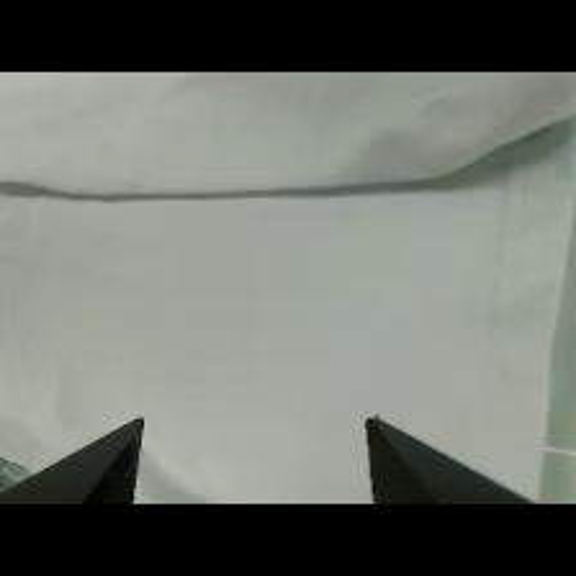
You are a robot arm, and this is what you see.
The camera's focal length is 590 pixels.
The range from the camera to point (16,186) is 38.5 cm.
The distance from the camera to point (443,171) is 23.0 cm.
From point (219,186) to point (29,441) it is 28.7 cm.
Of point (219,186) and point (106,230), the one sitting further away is point (106,230).
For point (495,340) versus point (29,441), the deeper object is point (29,441).
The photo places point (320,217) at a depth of 26.7 cm.
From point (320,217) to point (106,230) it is 14.4 cm.
